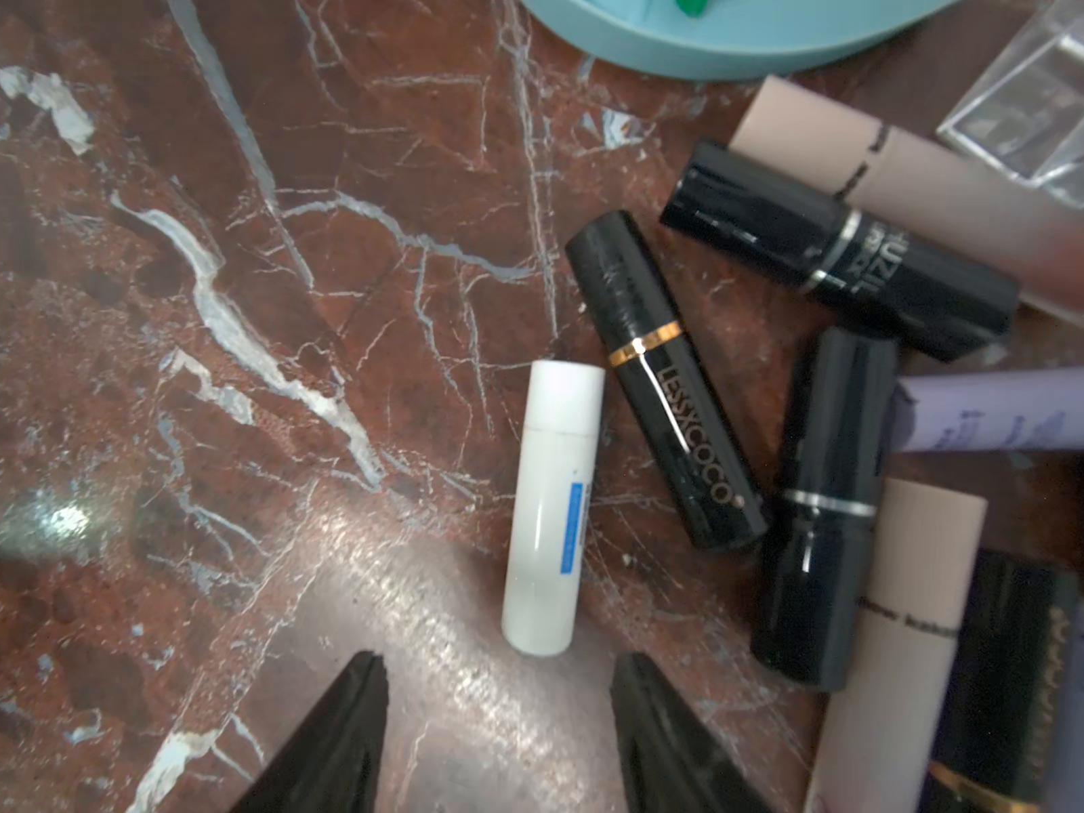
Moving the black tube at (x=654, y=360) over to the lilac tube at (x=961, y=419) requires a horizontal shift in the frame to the right.
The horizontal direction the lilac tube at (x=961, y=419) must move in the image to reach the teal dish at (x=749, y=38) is left.
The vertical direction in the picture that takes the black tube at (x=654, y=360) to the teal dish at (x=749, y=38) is up.
